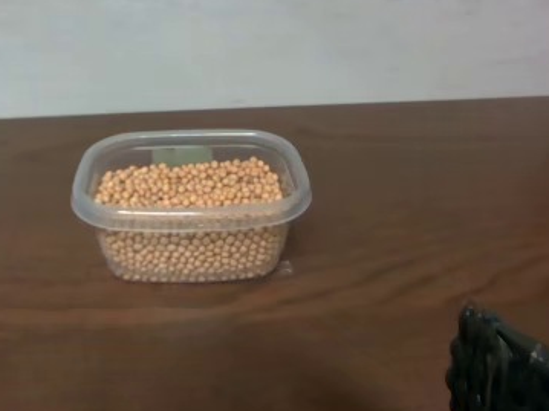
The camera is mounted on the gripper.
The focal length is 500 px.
Operator: how far away is pixel (248,336) from the camera in this shot
Robot: Looks like 12.2 in.
Operator: Depth ordering question: pixel (256,349) in front of pixel (285,97) relative to the camera? Return a boolean.
Robot: True
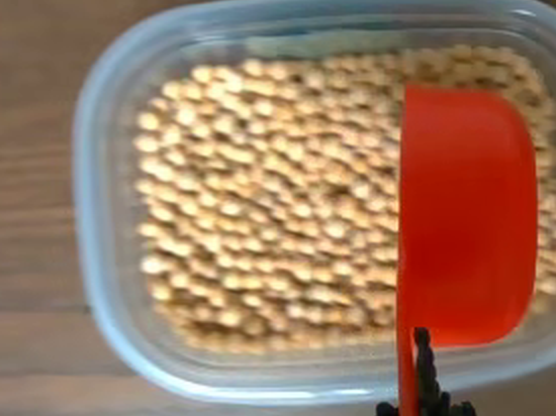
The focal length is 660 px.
Operator: how far away is pixel (187,126) from the camera in this shot
Robot: Looks like 8.2 in.
Operator: Depth ordering question: pixel (59,309) in front of pixel (332,239) relative to the camera? Return a boolean.
Robot: False
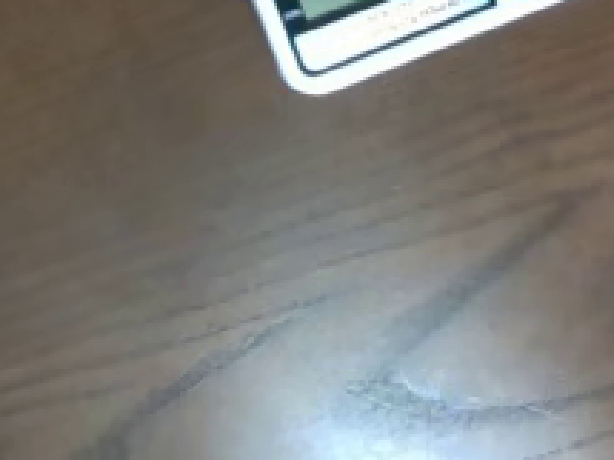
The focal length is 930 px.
Operator: how far away is pixel (27,447) from the camera in this shot
Robot: Looks like 12.5 in.
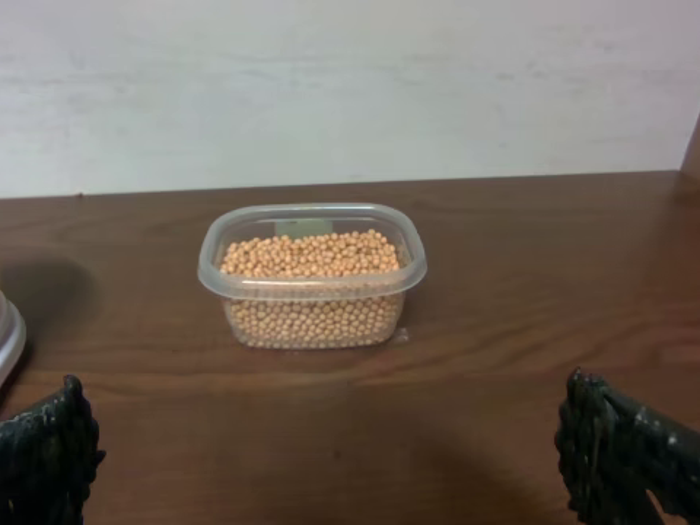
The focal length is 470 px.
Operator: how far away is pixel (619,340) from the camera in this shot
Robot: Looks like 14.4 in.
